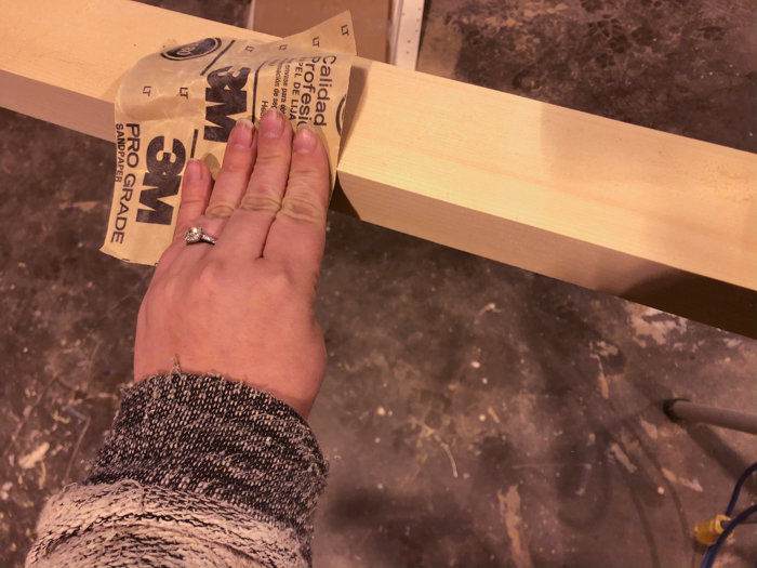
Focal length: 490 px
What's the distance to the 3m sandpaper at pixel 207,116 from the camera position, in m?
About 0.259 meters
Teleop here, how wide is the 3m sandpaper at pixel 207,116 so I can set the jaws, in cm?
About 11.3 centimeters
